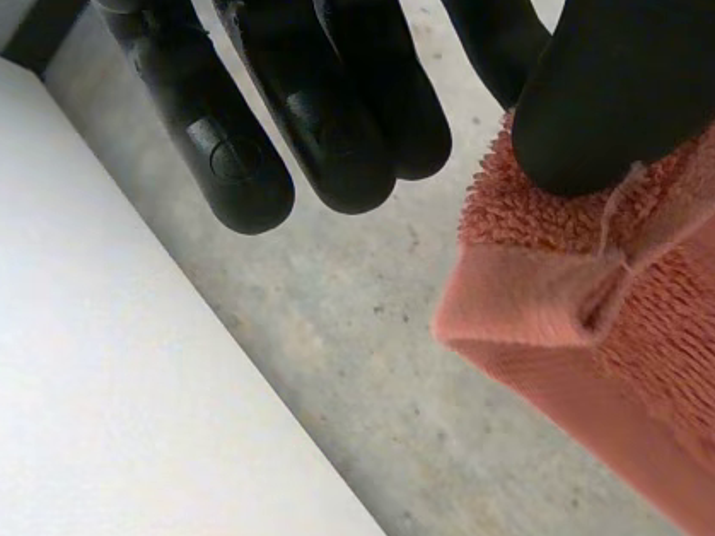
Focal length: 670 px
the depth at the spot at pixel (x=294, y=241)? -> I'd say 0.790m.
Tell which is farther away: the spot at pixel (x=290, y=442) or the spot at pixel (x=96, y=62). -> The spot at pixel (x=96, y=62) sits farther back.
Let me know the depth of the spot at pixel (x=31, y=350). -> Approximately 0.559m.
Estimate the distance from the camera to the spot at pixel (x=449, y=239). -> Estimated at 0.663m.
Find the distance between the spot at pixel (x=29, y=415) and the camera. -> Close to 0.493m.
